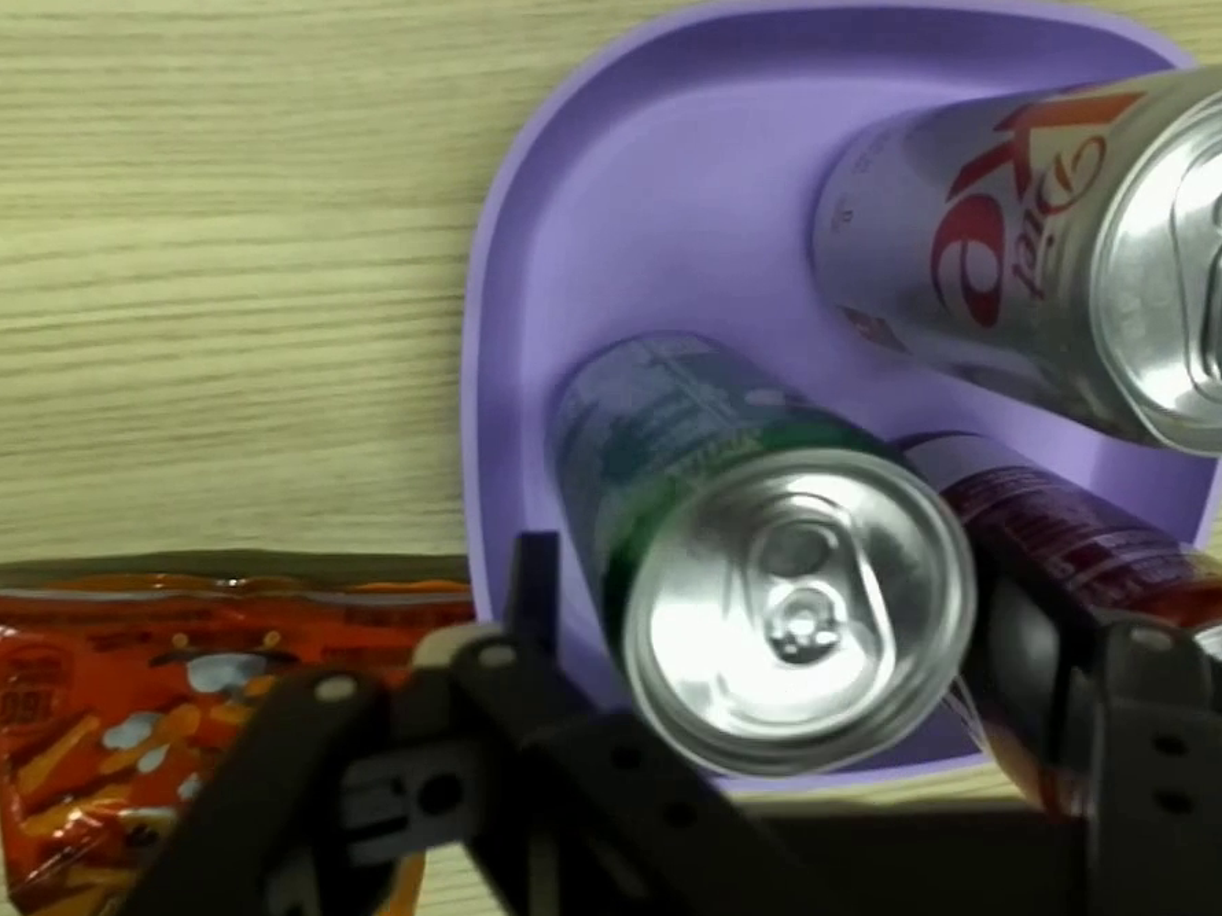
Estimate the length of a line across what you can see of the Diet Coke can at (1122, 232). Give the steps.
Physical size ≈ 5.3 cm
Opposite edges: (1122, 81), (1122, 438)
Apparent size = 438 - 81 = 357 px
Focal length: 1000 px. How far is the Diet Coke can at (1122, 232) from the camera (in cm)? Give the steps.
Distance from the camera = focal length × physical size / apparent size = 1000 × 5.3 / 357 = 14.8 cm
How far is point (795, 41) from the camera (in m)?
0.213
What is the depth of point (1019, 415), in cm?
26.2
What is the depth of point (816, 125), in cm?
22.8
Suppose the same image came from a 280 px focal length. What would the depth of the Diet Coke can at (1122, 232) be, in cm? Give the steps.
Distance from the camera = focal length × physical size / apparent size = 280 × 5.3 / 357 = 4.2 cm
